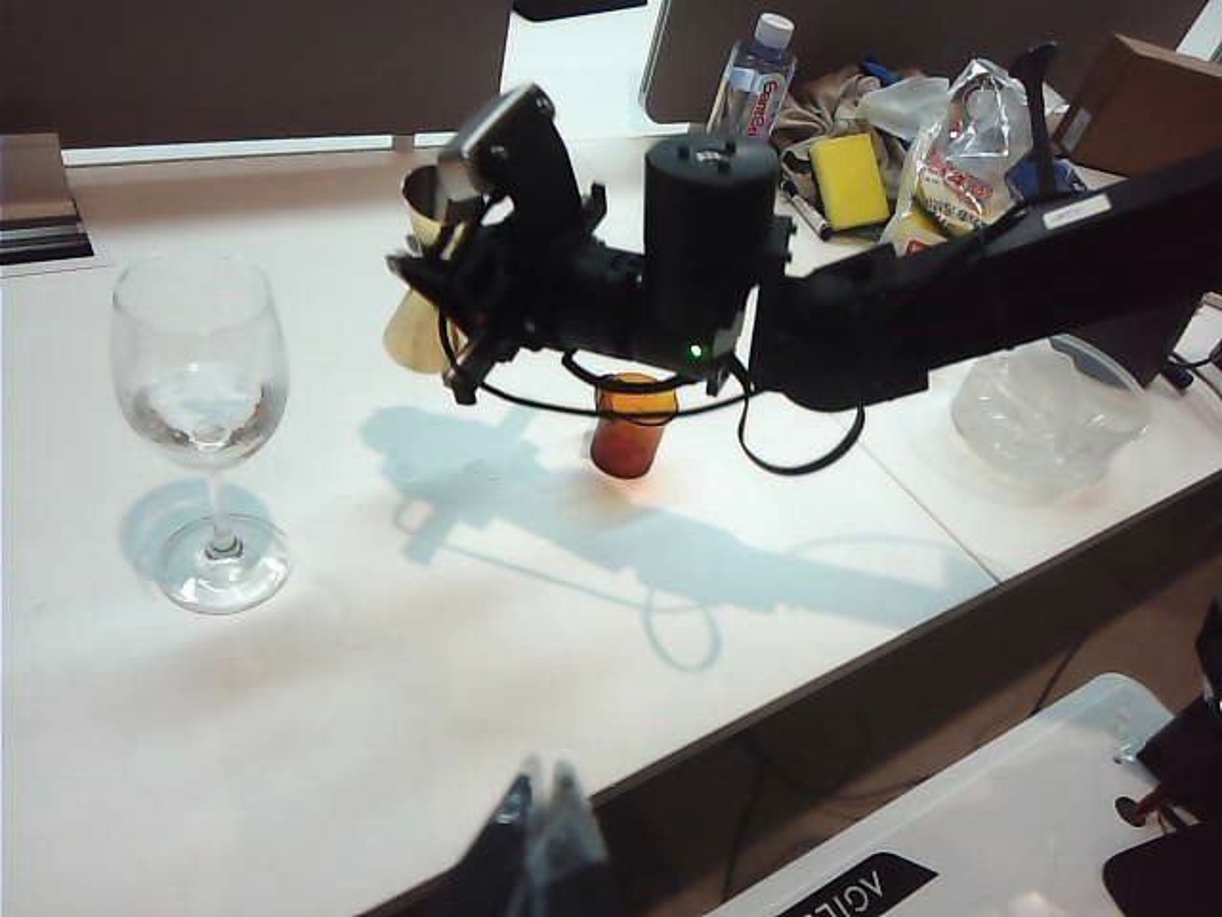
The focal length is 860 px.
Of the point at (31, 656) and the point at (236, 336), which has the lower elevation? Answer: The point at (31, 656)
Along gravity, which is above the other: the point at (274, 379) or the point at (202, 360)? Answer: The point at (202, 360)
